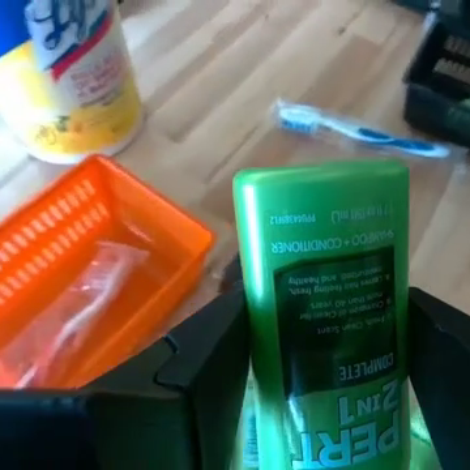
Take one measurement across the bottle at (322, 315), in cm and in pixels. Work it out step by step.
True size ≈ 3.5 cm
Endpoints: (250, 315), (407, 315)
Size in the image = 407 - 250 = 157 px
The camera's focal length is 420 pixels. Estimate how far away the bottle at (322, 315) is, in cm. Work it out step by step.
Depth = focal length · true size / size in the image = 420 · 3.5 / 157 = 9.4 cm
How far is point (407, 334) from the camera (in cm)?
9.5
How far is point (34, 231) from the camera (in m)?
0.28
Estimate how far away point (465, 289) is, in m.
0.32
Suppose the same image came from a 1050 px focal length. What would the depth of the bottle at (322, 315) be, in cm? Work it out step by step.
Depth = focal length · true size / size in the image = 1050 · 3.5 / 157 = 23.4 cm
